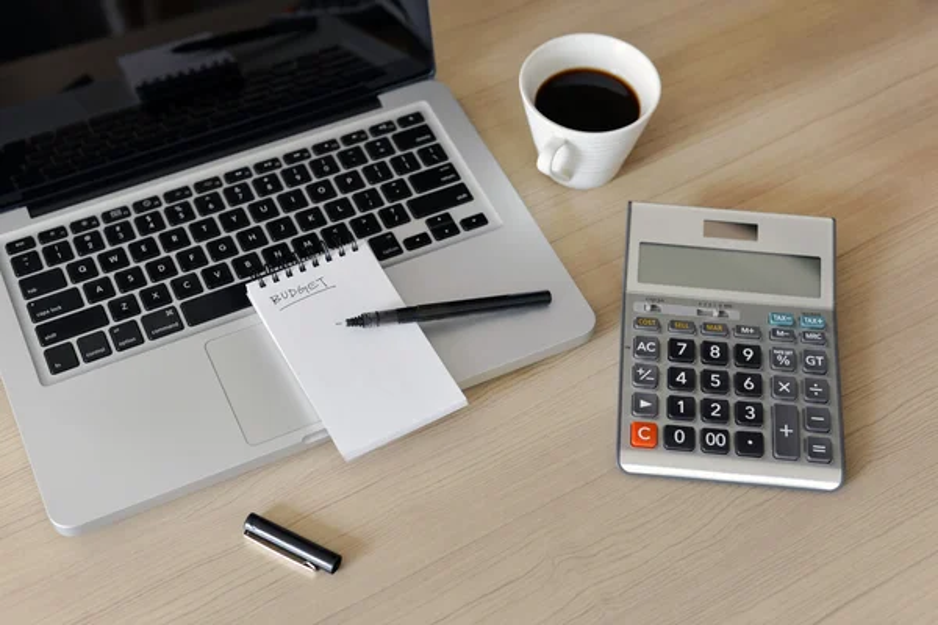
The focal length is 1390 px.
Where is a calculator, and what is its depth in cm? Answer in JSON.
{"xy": [730, 347], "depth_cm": 76.8}
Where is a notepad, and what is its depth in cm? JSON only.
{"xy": [354, 358], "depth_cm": 76.9}
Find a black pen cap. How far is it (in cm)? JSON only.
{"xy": [291, 544], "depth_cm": 72.6}
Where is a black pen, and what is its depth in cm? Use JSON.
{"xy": [449, 310], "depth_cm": 77.9}
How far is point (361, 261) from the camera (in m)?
0.801
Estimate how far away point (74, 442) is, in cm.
74.7
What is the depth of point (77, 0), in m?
0.754
